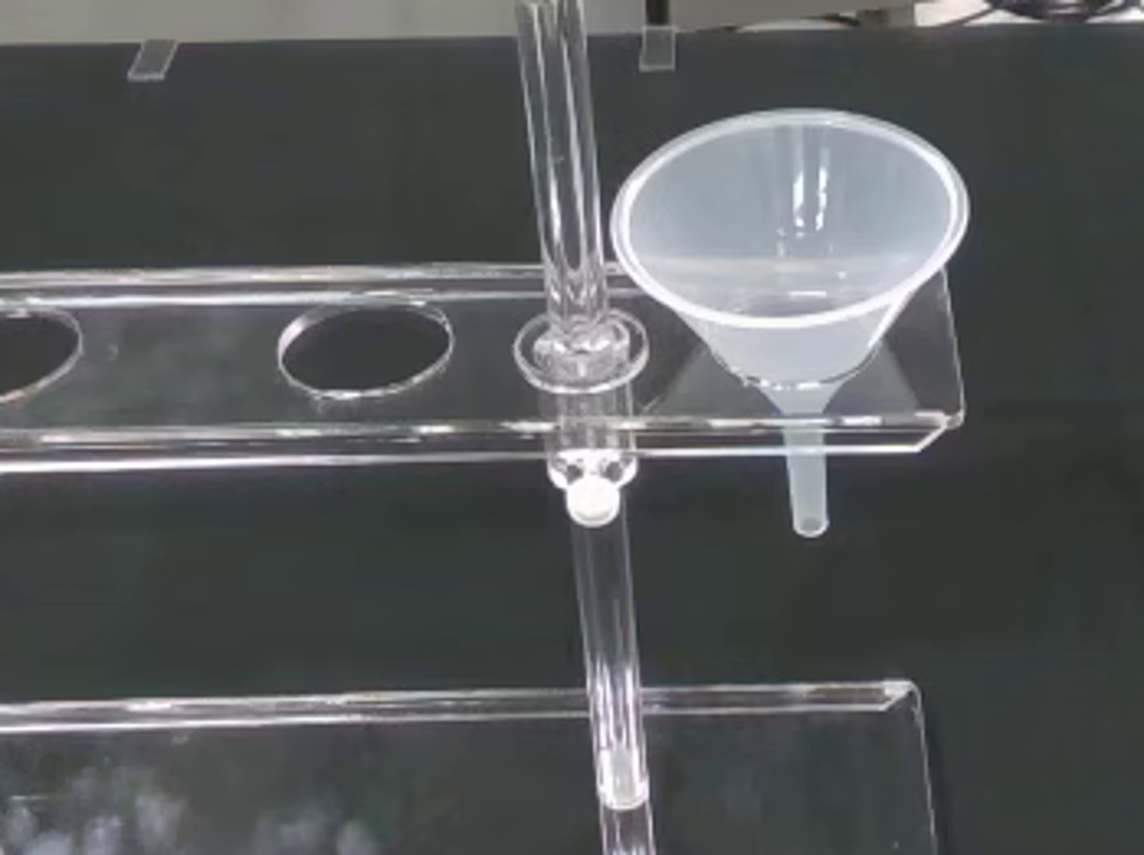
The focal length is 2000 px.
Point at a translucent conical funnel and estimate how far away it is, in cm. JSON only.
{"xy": [791, 250], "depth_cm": 53.4}
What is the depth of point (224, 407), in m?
0.51
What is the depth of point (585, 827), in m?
0.64
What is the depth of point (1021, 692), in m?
0.68
